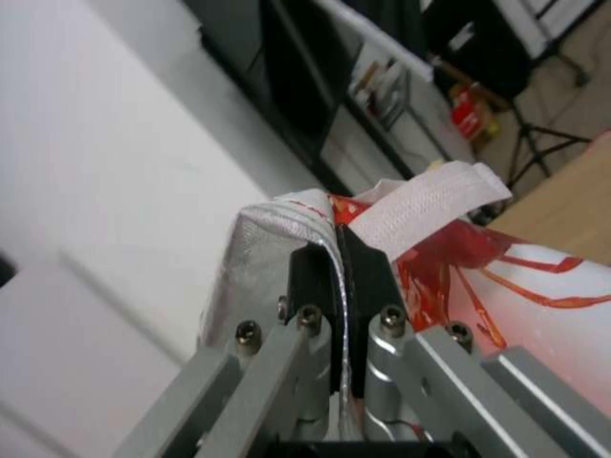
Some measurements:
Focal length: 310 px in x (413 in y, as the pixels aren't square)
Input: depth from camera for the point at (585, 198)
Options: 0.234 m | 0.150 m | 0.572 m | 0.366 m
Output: 0.572 m
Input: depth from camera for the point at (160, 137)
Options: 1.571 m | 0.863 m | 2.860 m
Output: 0.863 m
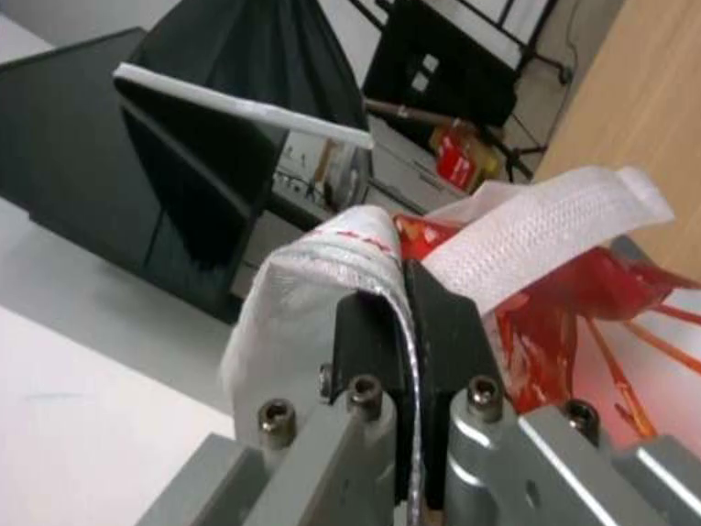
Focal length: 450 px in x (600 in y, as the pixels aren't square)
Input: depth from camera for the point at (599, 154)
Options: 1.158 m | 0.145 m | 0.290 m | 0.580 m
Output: 0.580 m
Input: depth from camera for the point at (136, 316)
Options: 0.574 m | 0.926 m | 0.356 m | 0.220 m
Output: 0.926 m
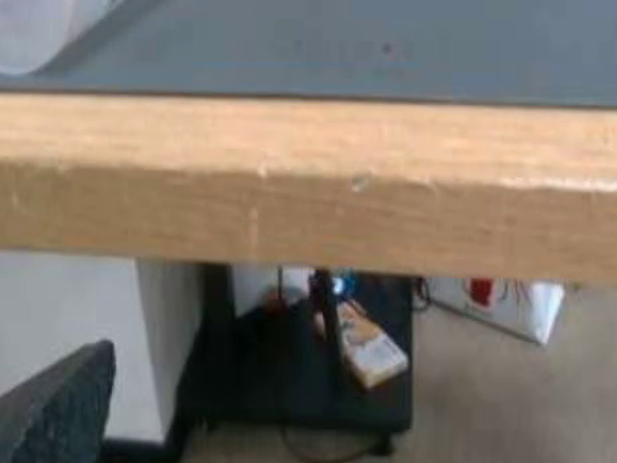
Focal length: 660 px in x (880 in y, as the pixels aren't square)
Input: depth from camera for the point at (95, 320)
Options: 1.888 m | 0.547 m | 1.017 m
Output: 1.017 m
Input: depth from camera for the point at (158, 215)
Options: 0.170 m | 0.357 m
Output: 0.170 m
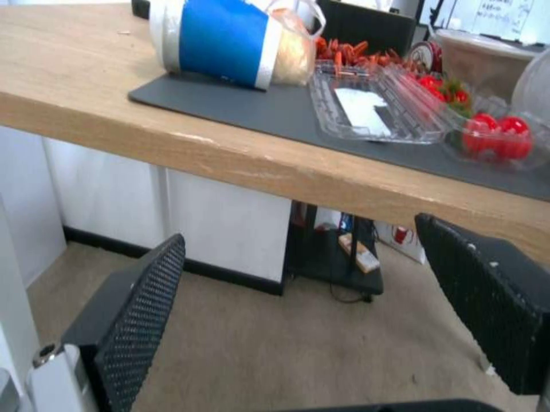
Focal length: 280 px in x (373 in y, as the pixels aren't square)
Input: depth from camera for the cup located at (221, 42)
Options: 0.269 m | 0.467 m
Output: 0.269 m
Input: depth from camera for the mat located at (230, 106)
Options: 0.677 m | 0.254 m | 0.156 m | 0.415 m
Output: 0.254 m
